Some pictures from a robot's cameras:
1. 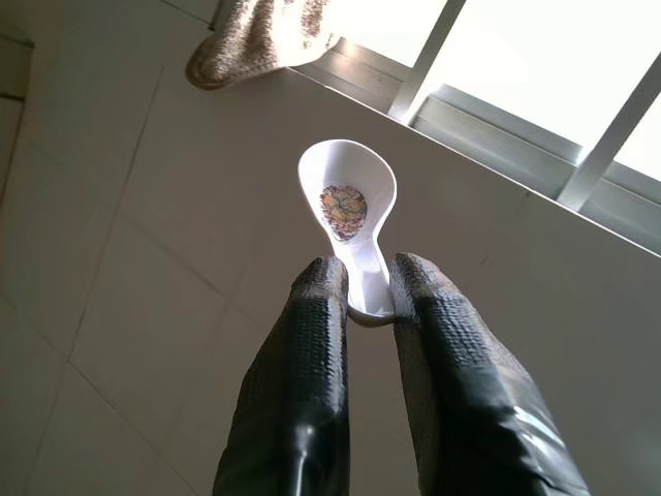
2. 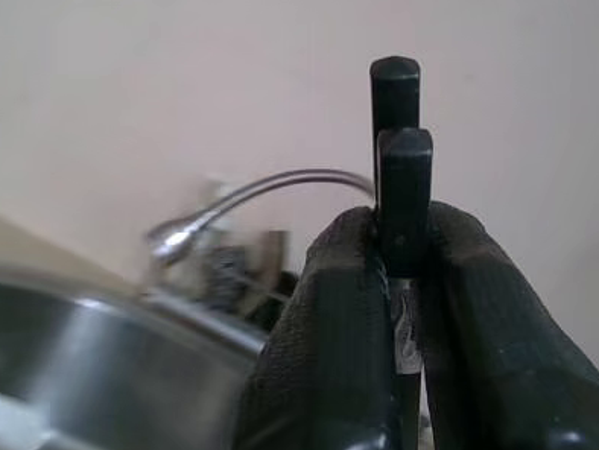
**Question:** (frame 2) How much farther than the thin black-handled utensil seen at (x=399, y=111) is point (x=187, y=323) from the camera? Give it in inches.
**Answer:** 26.3

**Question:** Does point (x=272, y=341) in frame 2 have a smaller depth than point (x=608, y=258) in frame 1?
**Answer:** Yes

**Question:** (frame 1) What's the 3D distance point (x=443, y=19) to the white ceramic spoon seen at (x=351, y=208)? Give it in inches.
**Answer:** 11.8

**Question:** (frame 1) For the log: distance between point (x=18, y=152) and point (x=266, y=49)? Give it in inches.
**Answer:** 17.6

